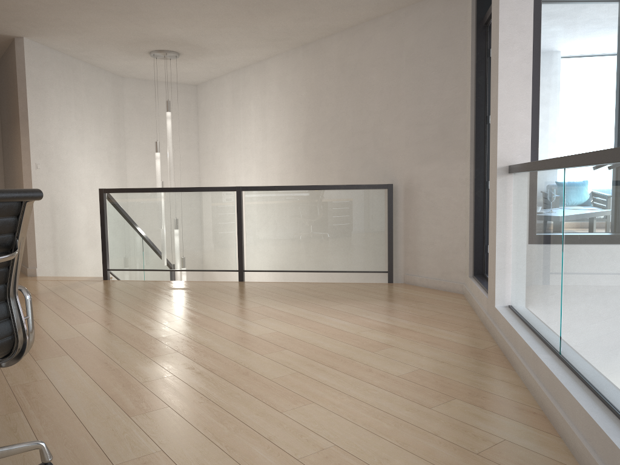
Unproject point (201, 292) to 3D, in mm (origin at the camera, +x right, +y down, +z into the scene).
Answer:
(-1025, 571, 5094)

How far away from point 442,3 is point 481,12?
60cm

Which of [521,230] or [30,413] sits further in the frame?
[521,230]

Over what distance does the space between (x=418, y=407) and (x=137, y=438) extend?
1194 mm

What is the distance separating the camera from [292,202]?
5.54 m

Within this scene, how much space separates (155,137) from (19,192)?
7264 mm

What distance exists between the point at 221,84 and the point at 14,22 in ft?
10.6

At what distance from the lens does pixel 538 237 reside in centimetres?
277

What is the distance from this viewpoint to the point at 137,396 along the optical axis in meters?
2.57

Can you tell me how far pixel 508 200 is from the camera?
3.38 m

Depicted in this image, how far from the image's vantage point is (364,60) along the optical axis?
5681 millimetres

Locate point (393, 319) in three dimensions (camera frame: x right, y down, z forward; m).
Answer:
(0.62, 0.64, 3.95)

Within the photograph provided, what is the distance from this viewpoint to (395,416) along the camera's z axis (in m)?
2.29

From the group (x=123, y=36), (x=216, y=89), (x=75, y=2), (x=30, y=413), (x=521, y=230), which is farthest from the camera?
(x=216, y=89)

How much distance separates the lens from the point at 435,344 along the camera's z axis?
10.9 ft

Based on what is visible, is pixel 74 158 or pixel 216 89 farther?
pixel 216 89

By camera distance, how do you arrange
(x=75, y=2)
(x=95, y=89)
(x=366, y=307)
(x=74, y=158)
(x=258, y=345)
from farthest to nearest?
1. (x=95, y=89)
2. (x=74, y=158)
3. (x=75, y=2)
4. (x=366, y=307)
5. (x=258, y=345)

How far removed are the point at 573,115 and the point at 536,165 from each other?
38.4 inches

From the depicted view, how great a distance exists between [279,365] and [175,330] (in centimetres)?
108

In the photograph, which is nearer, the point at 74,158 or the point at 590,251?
the point at 590,251

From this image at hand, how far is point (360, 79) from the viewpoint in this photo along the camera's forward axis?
5.75 metres

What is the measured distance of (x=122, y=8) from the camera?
5.10 metres

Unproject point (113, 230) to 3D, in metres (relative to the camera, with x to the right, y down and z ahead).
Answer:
(-2.14, -0.02, 5.85)
